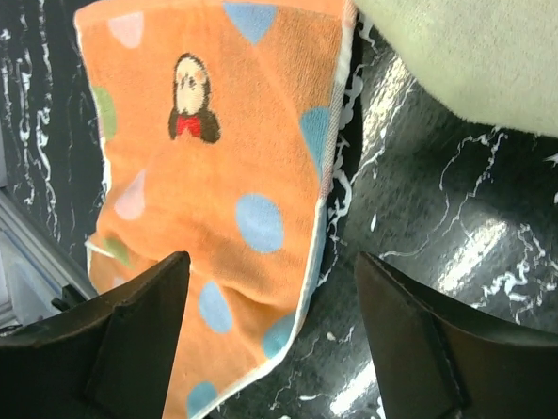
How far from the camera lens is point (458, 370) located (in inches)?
2.61

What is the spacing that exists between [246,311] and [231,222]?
0.212 feet

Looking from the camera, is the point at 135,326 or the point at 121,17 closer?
the point at 135,326

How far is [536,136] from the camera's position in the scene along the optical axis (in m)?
0.152

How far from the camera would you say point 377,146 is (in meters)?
0.192

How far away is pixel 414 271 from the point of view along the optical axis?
8.00 inches

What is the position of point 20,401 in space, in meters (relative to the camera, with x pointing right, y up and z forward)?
(-0.040, -0.029, 0.055)

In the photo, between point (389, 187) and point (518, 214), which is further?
point (389, 187)

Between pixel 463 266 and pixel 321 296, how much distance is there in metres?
0.094

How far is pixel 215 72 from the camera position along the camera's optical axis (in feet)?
0.744

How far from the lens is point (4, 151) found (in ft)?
1.579

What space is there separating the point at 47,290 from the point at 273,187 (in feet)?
1.620

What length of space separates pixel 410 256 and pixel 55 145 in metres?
0.382

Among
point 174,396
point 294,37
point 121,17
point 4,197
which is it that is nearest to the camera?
point 294,37

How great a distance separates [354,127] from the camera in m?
0.196

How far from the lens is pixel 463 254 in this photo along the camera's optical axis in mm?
185

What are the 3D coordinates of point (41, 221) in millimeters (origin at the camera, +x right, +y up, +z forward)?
(-319, -17, 487)

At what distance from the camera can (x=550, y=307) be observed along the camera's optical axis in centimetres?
17.0

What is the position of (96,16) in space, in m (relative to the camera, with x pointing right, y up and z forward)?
(-0.139, 0.147, 0.277)

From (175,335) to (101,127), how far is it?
26.2 centimetres

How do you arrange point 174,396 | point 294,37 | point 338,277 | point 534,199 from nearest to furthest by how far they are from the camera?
point 534,199 → point 294,37 → point 338,277 → point 174,396

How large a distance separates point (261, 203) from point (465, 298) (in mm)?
130

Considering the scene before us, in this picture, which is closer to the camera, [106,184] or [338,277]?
[338,277]
